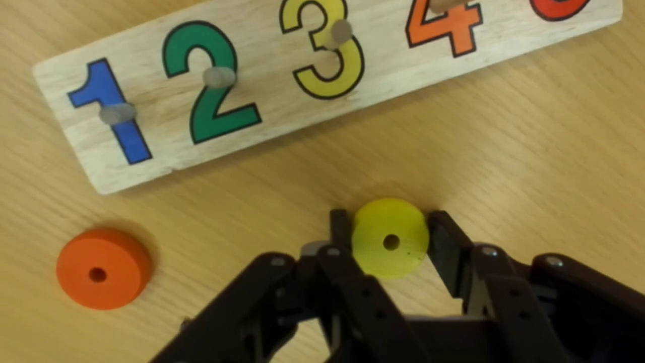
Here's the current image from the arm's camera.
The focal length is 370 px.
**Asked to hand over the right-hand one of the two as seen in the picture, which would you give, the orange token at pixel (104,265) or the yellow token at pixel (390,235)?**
The yellow token.

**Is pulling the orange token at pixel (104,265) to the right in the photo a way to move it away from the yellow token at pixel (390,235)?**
No.

